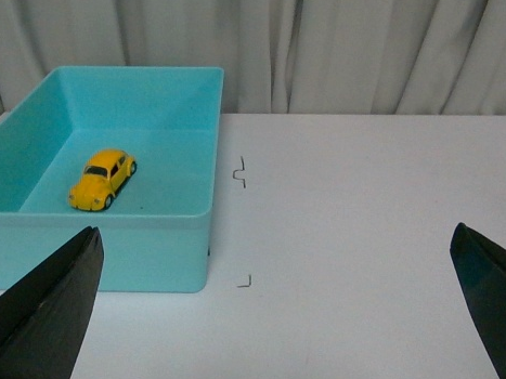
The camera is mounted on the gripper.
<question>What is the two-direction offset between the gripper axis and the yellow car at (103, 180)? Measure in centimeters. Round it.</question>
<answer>left by 15 cm, then down by 20 cm</answer>
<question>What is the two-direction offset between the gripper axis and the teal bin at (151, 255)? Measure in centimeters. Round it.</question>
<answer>left by 8 cm, then down by 19 cm</answer>
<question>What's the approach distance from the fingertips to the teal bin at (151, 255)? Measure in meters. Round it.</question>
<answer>~0.18 m</answer>
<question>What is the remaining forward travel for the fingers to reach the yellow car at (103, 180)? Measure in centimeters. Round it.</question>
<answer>~31 cm</answer>
